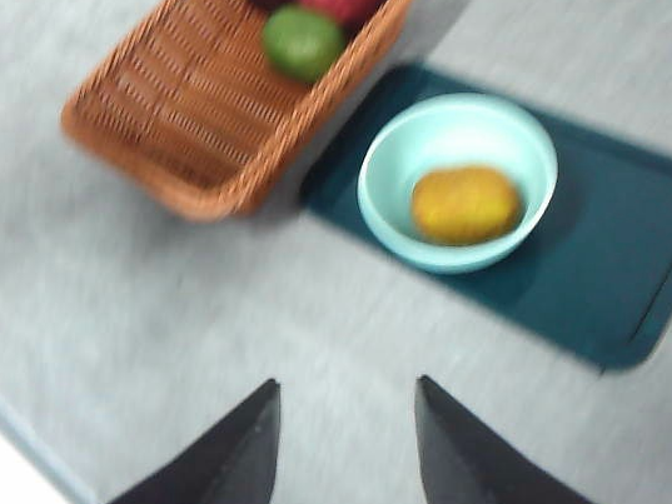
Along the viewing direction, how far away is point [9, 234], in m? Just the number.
0.491
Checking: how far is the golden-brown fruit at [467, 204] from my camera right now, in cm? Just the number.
35.5
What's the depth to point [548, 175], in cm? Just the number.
33.7
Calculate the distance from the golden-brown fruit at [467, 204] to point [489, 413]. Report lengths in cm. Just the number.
13.0
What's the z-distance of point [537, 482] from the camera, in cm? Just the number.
7.9
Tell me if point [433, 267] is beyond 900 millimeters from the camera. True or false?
False
